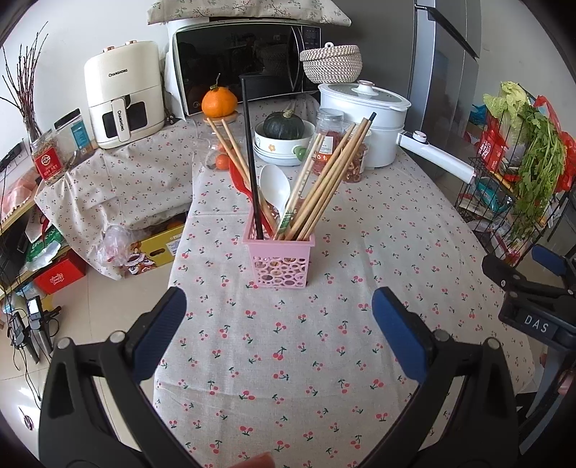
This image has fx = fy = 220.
Straight-line distance, the microwave seen at column 245, row 65 to the cream air fryer seen at column 124, row 94: 33.5 cm.
Looking through the camera, the cream air fryer seen at column 124, row 94 is about 39.0 cm away.
From where the picture was taken, the microwave seen at column 245, row 65 is about 48.5 cm away.
Taking depth into account, the surface at column 136, row 204 and the dark squash seen at column 283, row 125 are 47.4 cm apart.
The straight-line distance between the surface at column 304, row 377 and the surface at column 319, row 88 is 56.5 cm.
Measured from the camera, the dark squash seen at column 283, row 125 is 46.5 cm away.
In camera coordinates, the surface at column 304, row 377 has a depth of 20.8 cm.
Of the surface at column 118, row 111 and the surface at column 157, row 382, the one nearer the lens is the surface at column 157, row 382.
